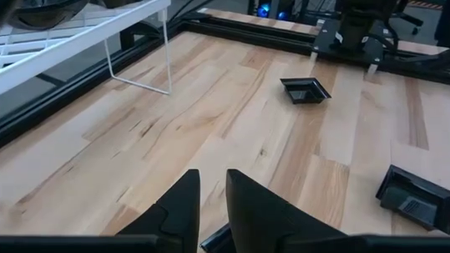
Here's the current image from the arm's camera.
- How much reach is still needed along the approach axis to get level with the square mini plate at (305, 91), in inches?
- 13.4 in.
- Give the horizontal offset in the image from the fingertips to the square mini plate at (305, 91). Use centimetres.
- 17.7 cm right.
